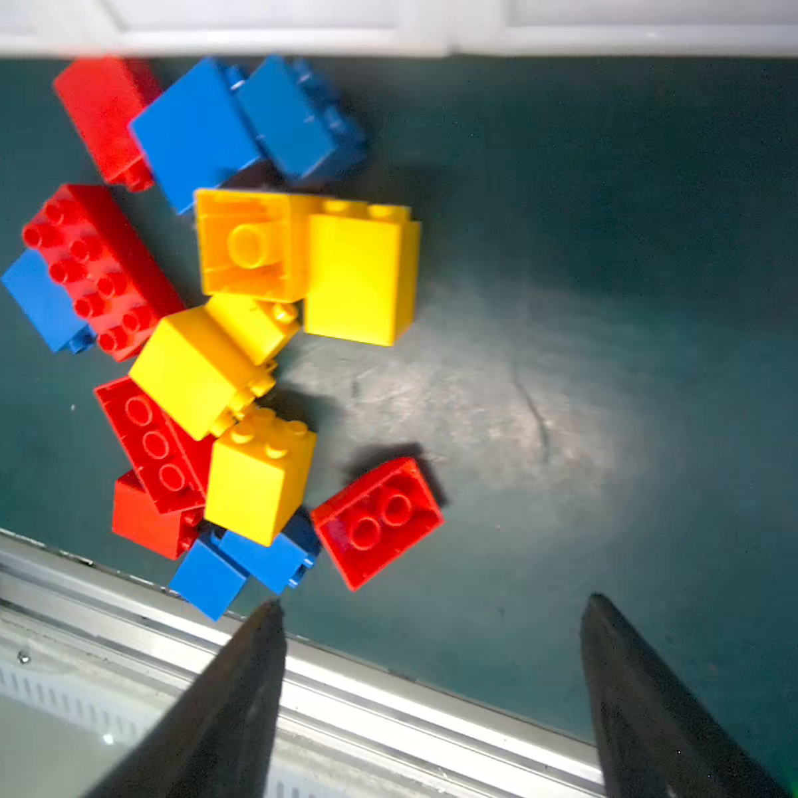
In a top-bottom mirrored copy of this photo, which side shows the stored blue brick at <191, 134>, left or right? Left.
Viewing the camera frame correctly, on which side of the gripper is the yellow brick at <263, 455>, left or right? Left.
